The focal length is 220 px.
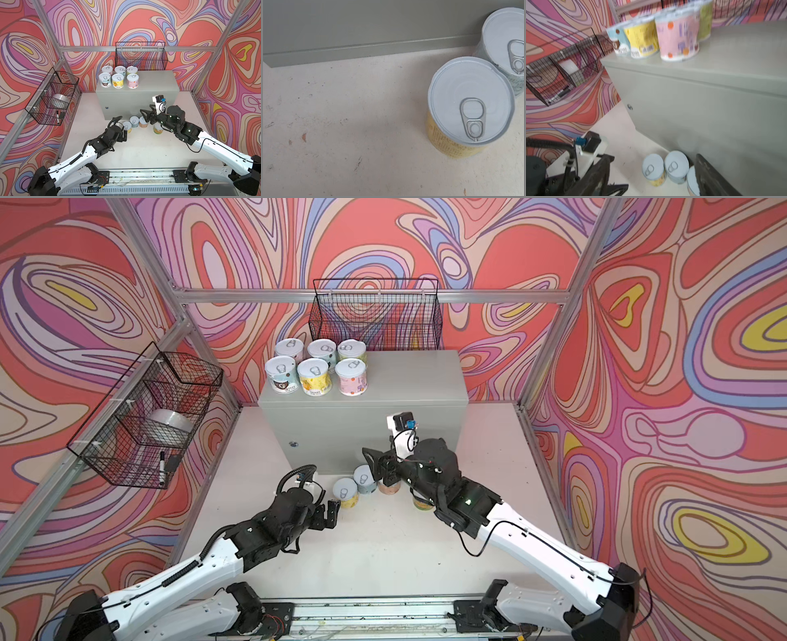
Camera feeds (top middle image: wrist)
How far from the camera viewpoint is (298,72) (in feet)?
0.890

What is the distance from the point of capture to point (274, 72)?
274mm

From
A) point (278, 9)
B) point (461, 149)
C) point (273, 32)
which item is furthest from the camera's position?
point (273, 32)

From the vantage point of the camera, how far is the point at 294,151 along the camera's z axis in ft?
0.793

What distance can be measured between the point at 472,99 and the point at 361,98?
12.3cm

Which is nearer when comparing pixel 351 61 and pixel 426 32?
pixel 426 32

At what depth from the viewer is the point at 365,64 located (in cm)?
26.8

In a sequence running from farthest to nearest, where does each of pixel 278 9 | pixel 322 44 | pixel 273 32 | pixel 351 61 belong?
pixel 351 61, pixel 322 44, pixel 273 32, pixel 278 9

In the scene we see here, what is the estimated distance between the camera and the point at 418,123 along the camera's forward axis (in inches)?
9.38

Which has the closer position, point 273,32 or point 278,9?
point 278,9

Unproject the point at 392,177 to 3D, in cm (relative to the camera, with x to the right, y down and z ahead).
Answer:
(0.2, 7.1, 22.3)

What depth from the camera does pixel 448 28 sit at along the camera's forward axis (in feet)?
0.783

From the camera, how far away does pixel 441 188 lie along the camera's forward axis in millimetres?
214

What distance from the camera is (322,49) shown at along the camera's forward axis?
255mm

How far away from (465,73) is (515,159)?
0.107 meters

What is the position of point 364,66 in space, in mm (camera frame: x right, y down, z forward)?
(-28, -33, 268)

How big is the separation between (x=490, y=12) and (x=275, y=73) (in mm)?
235

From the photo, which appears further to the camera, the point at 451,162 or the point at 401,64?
the point at 401,64

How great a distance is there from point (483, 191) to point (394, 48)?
0.559ft

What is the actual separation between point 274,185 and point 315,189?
3.6 cm

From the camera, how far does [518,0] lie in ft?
0.675

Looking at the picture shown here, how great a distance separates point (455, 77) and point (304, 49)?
0.517 ft

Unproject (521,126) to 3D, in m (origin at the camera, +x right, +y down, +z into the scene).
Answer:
(0.142, 0.030, 0.225)
